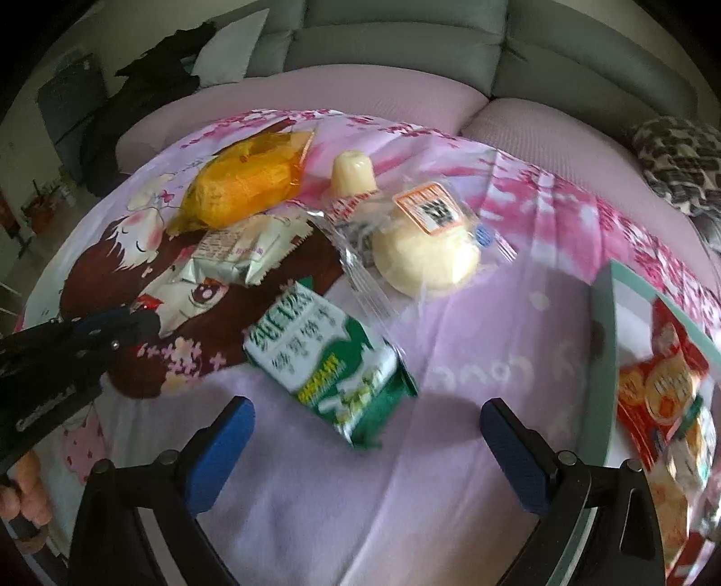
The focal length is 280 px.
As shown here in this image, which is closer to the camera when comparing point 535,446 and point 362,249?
point 535,446

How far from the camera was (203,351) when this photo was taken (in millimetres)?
135

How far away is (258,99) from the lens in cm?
42.6

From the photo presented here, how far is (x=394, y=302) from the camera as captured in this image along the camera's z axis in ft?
0.478

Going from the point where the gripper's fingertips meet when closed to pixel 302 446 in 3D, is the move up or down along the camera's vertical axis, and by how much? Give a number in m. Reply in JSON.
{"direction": "down", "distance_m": 0.020}

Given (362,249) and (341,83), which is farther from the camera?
(341,83)

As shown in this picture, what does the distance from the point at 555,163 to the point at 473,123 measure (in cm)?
19.1

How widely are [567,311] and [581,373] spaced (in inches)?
1.59

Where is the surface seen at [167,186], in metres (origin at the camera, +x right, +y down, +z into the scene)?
(-0.208, -0.139, 0.212)

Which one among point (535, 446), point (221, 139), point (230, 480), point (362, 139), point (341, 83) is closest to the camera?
point (535, 446)

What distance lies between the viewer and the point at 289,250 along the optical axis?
0.155 m

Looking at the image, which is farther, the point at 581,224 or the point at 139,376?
the point at 581,224

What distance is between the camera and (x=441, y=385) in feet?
0.400

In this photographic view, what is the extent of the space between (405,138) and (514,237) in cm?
16.3

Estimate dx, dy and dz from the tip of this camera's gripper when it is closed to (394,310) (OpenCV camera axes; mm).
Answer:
(14, -40, 14)

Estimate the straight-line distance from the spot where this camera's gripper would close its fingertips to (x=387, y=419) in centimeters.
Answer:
1.8

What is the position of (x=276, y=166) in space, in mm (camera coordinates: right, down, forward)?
(-57, -98, 154)

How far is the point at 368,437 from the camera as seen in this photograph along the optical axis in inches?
4.27

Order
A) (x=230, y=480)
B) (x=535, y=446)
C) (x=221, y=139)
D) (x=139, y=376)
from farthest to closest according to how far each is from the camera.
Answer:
1. (x=221, y=139)
2. (x=139, y=376)
3. (x=230, y=480)
4. (x=535, y=446)

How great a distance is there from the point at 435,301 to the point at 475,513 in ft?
0.353

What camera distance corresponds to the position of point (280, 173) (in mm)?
157

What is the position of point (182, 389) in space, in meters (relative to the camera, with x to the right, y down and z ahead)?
(-0.098, 0.038, 0.123)

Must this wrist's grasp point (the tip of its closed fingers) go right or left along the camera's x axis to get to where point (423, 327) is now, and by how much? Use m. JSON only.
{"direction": "right", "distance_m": 0.028}

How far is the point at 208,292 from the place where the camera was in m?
0.155

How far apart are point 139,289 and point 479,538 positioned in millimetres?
261

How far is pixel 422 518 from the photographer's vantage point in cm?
9.2

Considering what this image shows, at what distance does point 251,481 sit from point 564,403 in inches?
6.21
